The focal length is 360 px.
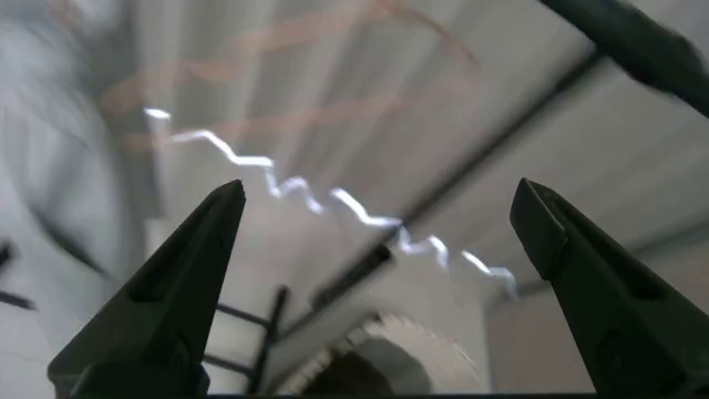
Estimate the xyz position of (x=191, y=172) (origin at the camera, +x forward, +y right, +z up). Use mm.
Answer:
(1206, -552, 93)

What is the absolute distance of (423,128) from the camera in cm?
105.0

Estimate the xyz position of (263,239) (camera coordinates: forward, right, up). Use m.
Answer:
(1.200, -0.304, -0.136)

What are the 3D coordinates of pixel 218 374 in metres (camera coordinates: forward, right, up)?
(0.958, -0.366, -0.476)

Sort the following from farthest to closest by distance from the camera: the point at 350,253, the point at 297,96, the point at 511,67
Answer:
the point at 350,253, the point at 297,96, the point at 511,67

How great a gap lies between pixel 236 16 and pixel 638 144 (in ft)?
3.638

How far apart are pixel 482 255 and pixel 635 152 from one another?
687 millimetres

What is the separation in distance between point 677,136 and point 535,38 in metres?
0.476

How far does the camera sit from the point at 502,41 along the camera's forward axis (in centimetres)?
81.7

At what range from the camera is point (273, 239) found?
47.87 inches

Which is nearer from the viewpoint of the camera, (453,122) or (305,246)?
(453,122)

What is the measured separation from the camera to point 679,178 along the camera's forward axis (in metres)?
0.991

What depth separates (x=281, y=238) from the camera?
1.233 meters

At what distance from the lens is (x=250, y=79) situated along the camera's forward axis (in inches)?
40.81

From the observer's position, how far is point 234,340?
101.3 centimetres

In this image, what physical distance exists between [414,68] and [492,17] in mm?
212

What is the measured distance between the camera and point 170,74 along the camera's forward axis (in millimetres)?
1077

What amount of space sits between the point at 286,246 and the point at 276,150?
0.337 metres

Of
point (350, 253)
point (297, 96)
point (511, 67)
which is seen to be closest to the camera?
point (511, 67)

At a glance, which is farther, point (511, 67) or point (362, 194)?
point (362, 194)

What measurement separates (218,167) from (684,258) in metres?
1.457

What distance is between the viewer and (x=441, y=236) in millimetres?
1433
